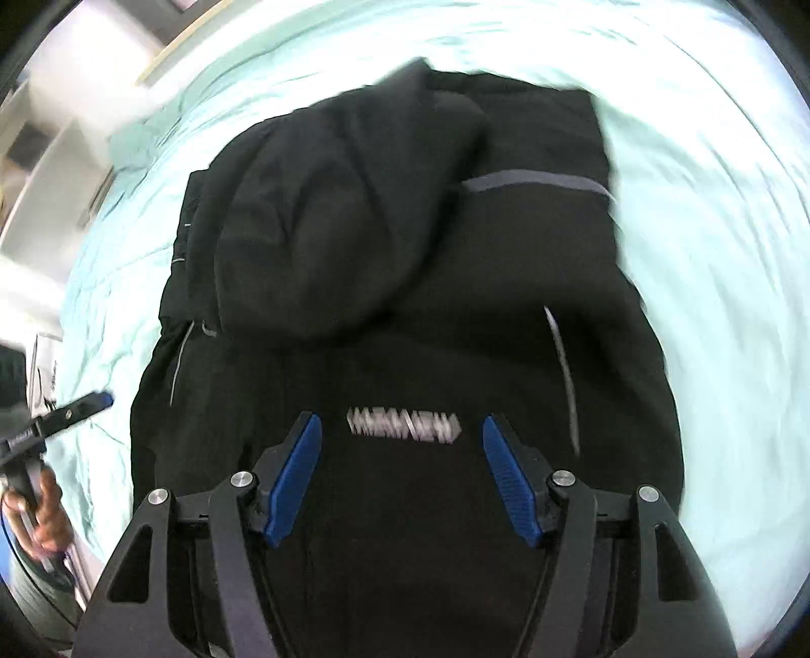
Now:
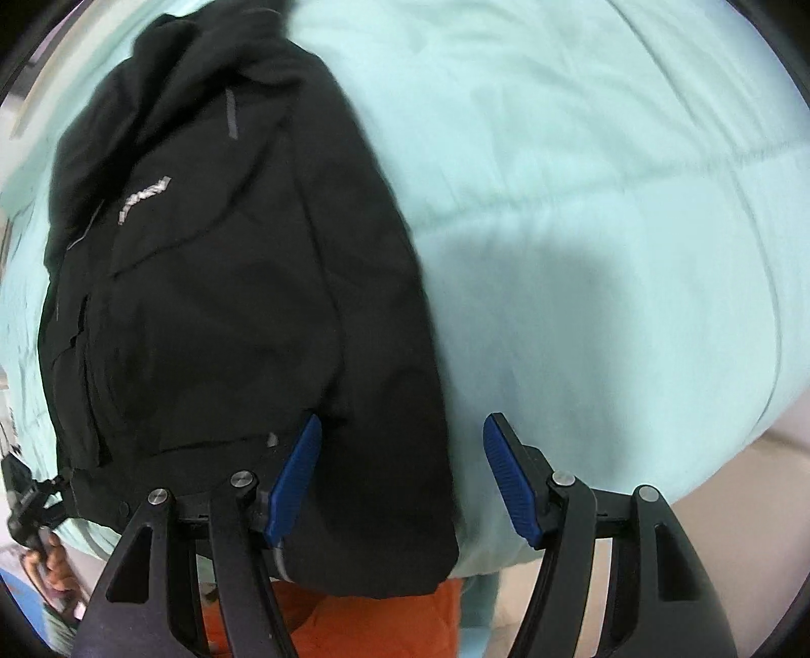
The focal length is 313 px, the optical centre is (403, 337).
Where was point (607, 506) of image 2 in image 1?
on the gripper
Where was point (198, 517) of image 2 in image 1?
on the gripper
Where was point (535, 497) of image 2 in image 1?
on the gripper
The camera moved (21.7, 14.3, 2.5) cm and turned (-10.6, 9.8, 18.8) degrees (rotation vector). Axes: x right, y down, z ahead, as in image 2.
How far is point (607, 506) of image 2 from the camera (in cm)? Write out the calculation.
Same point in image 1: it moves with the camera, so can't triangulate
Depth by eye ≈ 6.5 cm
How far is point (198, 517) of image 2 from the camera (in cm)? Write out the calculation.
Same point in image 1: it moves with the camera, so can't triangulate
Depth by eye ≈ 6.1 cm
